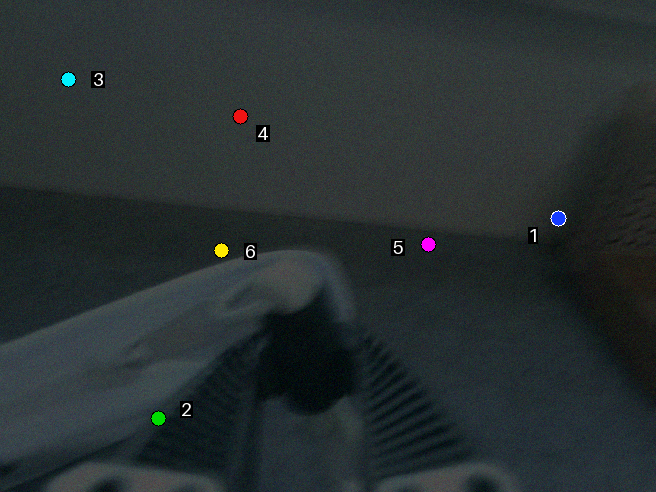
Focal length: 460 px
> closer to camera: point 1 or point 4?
point 4
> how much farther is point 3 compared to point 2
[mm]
320
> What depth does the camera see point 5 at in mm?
506
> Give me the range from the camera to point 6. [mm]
443
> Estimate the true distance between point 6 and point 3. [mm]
199
